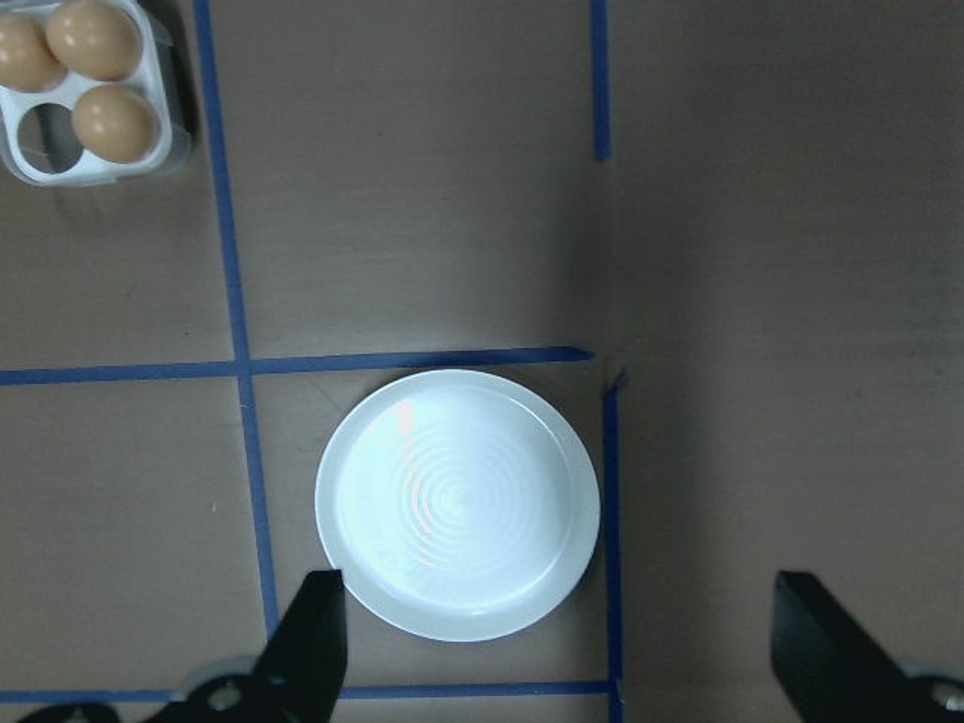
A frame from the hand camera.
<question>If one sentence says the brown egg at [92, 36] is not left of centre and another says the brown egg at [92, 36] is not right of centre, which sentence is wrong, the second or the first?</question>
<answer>the first</answer>
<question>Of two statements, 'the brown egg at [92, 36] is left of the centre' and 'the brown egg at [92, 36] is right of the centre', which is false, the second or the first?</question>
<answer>the second</answer>
